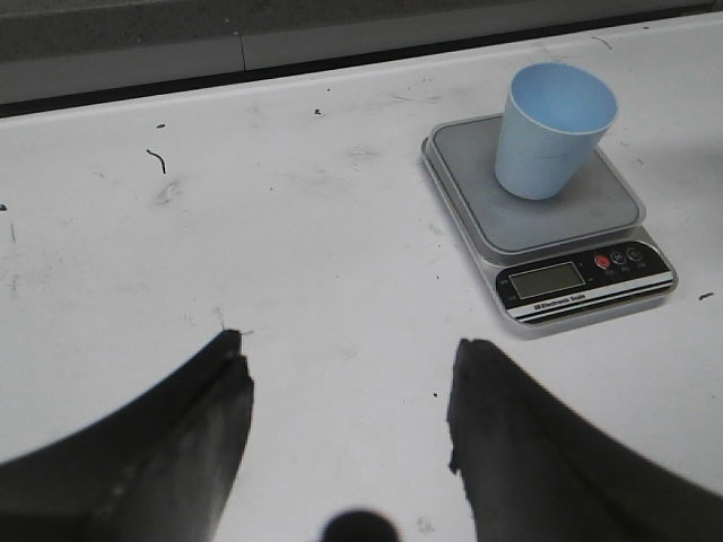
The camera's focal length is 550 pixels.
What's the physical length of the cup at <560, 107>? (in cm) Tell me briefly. 10.0 centimetres or so.
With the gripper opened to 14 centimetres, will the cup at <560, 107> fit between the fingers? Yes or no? yes
